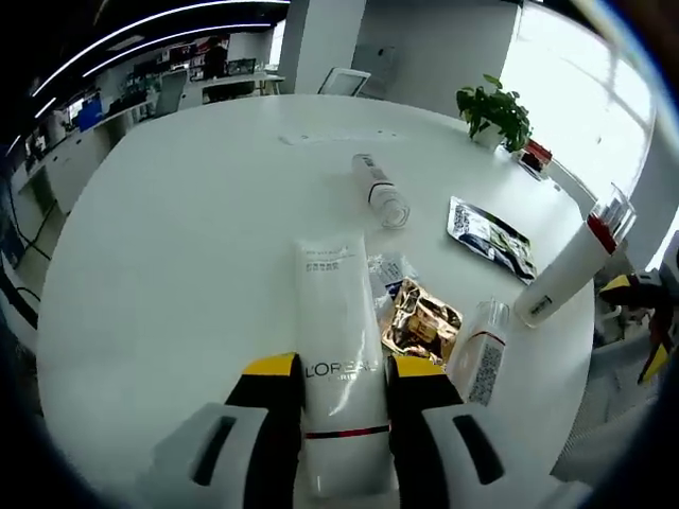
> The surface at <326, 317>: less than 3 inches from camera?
no
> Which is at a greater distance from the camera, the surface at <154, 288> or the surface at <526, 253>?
the surface at <526, 253>
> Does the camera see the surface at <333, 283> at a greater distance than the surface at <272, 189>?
no
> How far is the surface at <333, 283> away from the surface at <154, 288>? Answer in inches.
approximately 5.9 inches
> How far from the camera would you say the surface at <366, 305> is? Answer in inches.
approximately 5.0 inches
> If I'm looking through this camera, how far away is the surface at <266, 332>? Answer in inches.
approximately 5.4 inches
